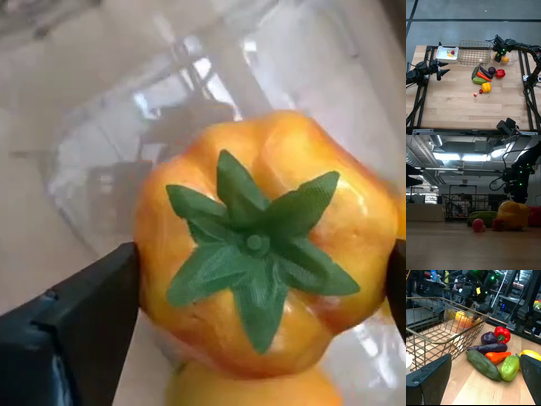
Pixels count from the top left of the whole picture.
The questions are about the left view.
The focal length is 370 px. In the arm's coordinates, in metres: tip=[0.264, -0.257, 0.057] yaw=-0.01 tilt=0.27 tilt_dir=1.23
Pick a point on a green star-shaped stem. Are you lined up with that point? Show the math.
Green star-shaped stem: pixel (265, 262)
Where the gripper would land: (261, 265)
Error right in the image ≈ -0.002 m
Error up in the image ≈ 0.005 m
Image right, in the arm's axes = (cos(yaw), sin(yaw)) = (cos(-0.01), sin(-0.01)) = (1.000, -0.010)
Image up, in the arm's axes = (-sin(yaw), cos(yaw)) = (0.010, 1.000)
Move = error right · image right + error up · image up = -0.002 · (1.000, -0.010) + 0.005 · (0.010, 1.000) = (-0.002, 0.005) m
New position = tip + move = (0.264, -0.257) + (-0.002, 0.005) = (0.262, -0.252) m
Distance to move = √((-0.002)² + 0.005²) = 0.005 m
Lined up (within 0.02 m)? 0.005 < 0.02, so yes
